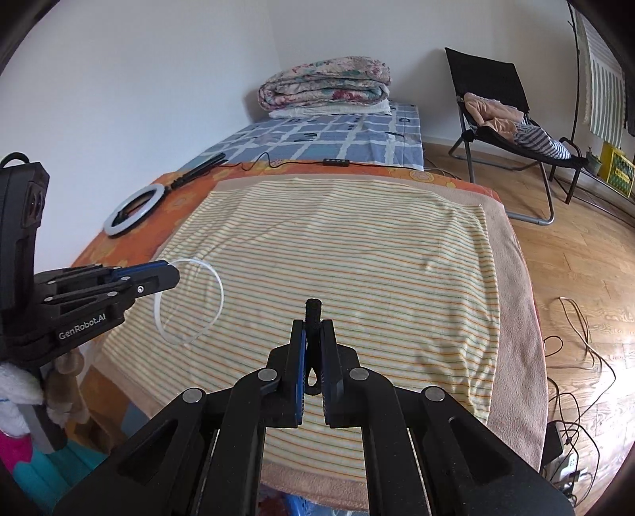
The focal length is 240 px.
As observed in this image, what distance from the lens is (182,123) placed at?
2.803 ft

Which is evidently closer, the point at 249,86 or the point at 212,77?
the point at 212,77

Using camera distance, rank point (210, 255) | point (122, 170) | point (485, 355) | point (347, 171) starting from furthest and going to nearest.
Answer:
point (122, 170) → point (347, 171) → point (210, 255) → point (485, 355)

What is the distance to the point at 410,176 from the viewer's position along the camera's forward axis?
0.515 metres

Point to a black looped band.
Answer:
[312, 314]

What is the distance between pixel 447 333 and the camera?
23.8 centimetres

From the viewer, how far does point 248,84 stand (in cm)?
117.3

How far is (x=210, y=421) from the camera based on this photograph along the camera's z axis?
0.062m

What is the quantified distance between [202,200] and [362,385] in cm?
60.4

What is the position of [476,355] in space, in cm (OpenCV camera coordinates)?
(18.0, 10.1, 21.1)

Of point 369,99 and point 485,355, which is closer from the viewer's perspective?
point 485,355

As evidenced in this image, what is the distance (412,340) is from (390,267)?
10.7 cm

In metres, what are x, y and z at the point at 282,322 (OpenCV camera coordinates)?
(-0.035, 0.069, 0.280)

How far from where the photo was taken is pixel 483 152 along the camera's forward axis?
50.98 inches

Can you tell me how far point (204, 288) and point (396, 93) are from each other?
1.703 meters

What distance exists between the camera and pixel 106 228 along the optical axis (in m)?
0.559

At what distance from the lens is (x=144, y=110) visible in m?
0.651

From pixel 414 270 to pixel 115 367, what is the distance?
454mm
